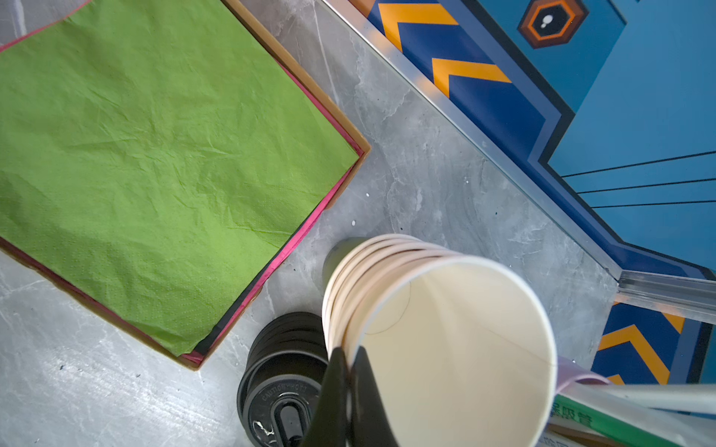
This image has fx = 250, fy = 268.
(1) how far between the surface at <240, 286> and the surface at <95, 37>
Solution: About 18.6 centimeters.
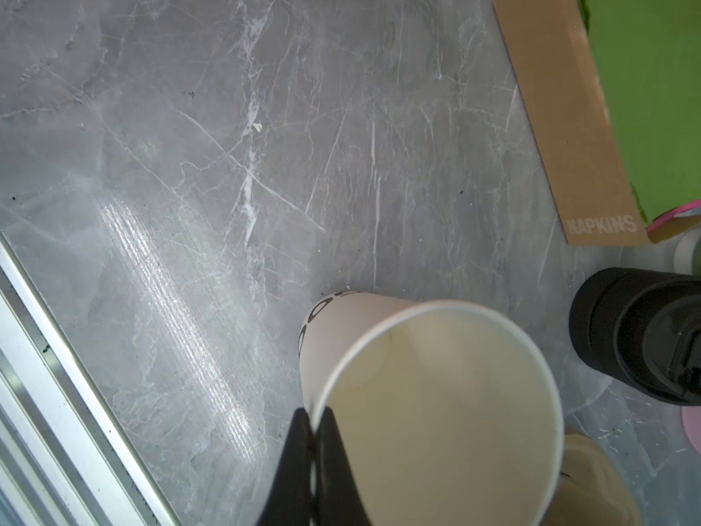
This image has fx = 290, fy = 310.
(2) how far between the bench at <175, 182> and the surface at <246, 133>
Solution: About 6.4 centimeters.
